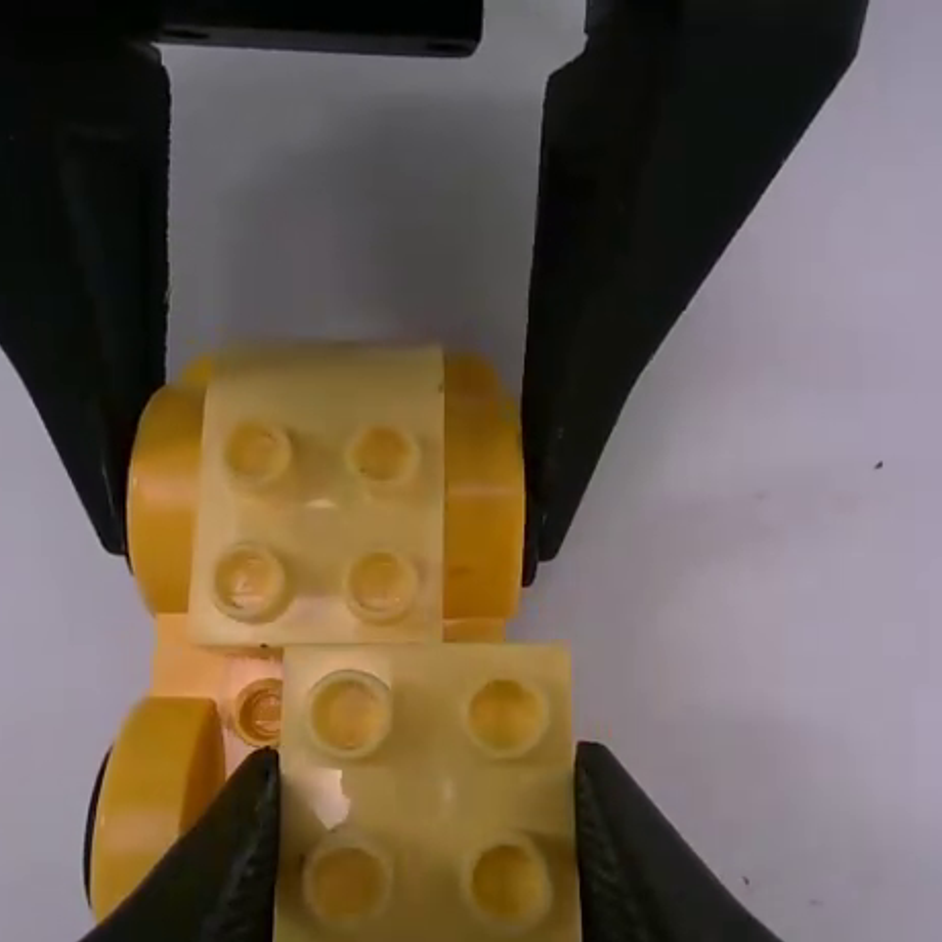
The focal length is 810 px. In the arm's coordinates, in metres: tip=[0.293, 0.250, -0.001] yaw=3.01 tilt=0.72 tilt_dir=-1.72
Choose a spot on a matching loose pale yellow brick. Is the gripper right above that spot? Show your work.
Matching loose pale yellow brick: pixel (424, 820)
Spot straight below the gripper: (432, 795)
Gap right in the image ≈ -0.001 m
Gap up in the image ≈ -0.001 m
Image right, in the arm's axes = (cos(yaw), sin(yaw)) = (cos(3.01), sin(3.01)) = (-0.991, 0.131)
Image up, in the arm's axes = (-sin(yaw), cos(yaw)) = (-0.131, -0.991)
Move = gap right × image right + gap up × image up = -0.001 × (-0.991, 0.131) + (-0.001) × (-0.131, -0.991) = (0.001, 0.001) m
Target = tip + move = (0.293, 0.250) + (0.001, 0.001) = (0.294, 0.251) m
Length of the move = √(0.001² + 0.001²) = 0.001 m
Lined up (within 0.02 m)? 0.001 < 0.02, so yes
